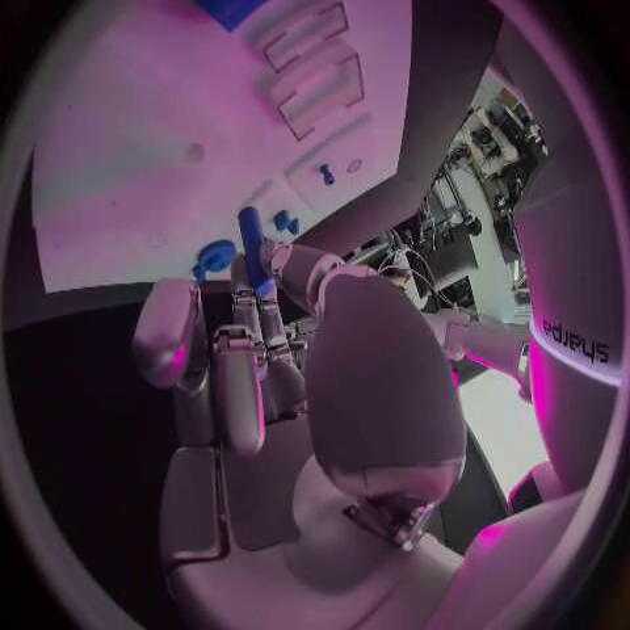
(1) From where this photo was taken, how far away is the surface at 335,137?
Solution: About 15.5 cm.
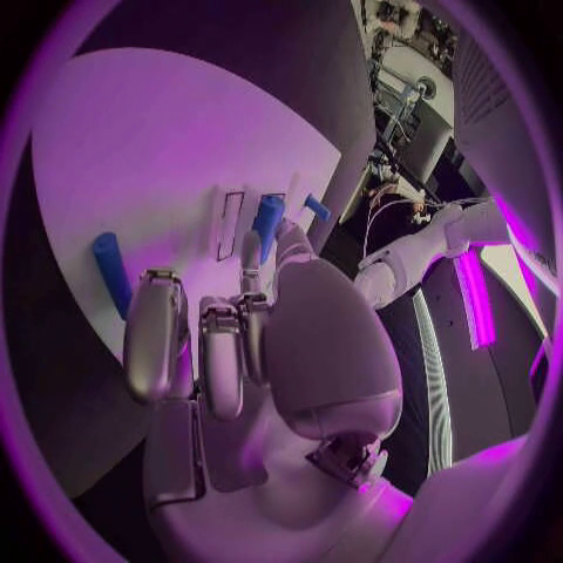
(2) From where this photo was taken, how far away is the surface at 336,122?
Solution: About 19.1 cm.
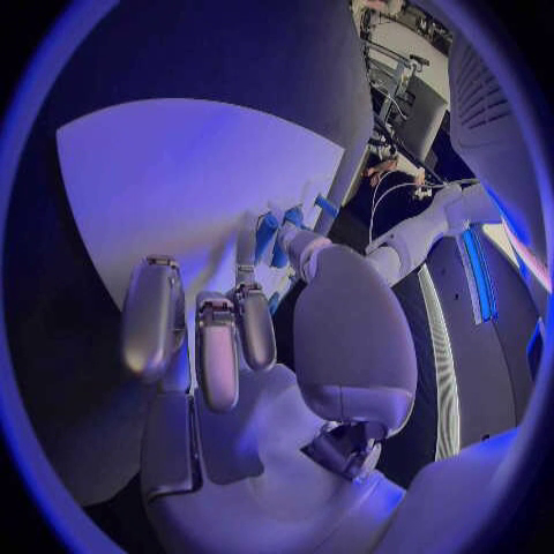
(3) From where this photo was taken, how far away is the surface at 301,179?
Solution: About 19.0 cm.
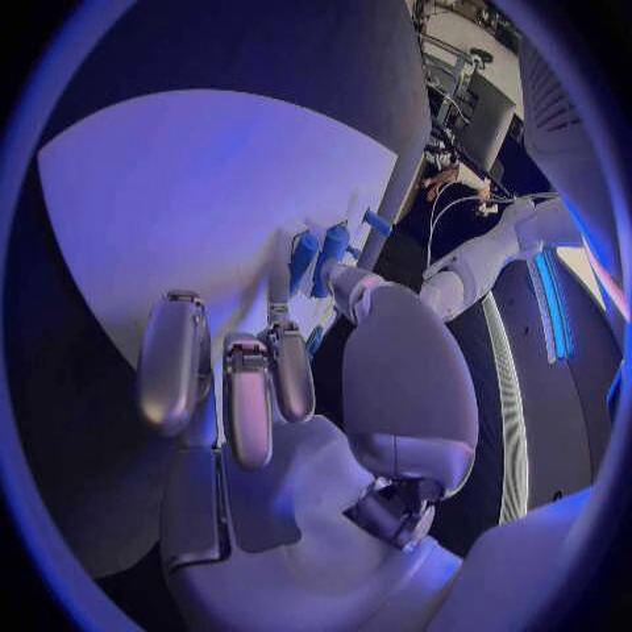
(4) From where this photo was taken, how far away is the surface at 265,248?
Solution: About 11.9 cm.
